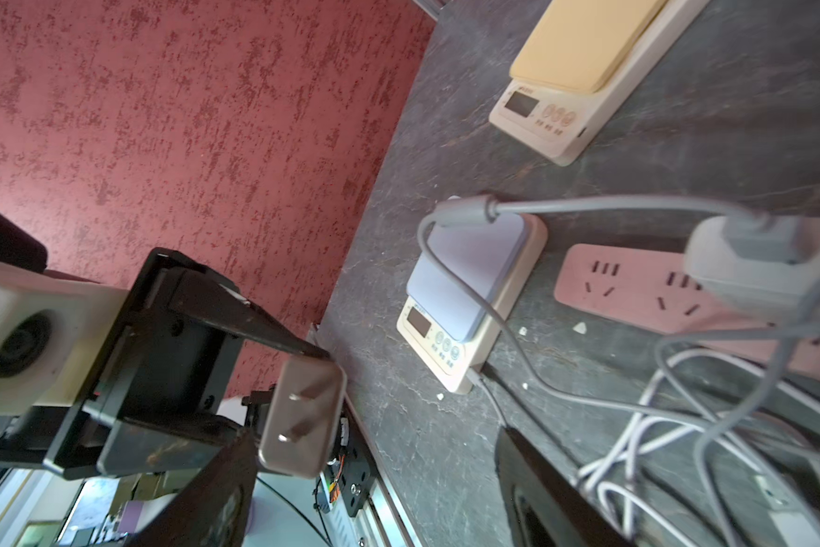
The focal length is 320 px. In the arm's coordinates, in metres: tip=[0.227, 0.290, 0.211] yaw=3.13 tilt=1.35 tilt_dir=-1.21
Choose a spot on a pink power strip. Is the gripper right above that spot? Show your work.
Pink power strip: pixel (631, 287)
Spot straight below the gripper: (676, 494)
Error right in the image ≈ 0.038 m, after correcting for the viewing angle (in raw pixels, the point is left of the landing spot)
Error up in the image ≈ 0.097 m
Image right, in the arm's axes = (cos(yaw), sin(yaw)) = (cos(3.13), sin(3.13)) = (-1.000, 0.012)
Image up, in the arm's axes = (-sin(yaw), cos(yaw)) = (-0.012, -1.000)
Move = error right · image right + error up · image up = 0.038 · (-1.000, 0.012) + 0.097 · (-0.012, -1.000) = (-0.039, -0.097) m
Target = tip + move = (0.227, 0.290) + (-0.039, -0.097) = (0.188, 0.193) m
Length of the move = √((-0.039)² + (-0.097)²) = 0.105 m
Lined up (within 0.02 m)? 0.105 ≥ 0.02, so no
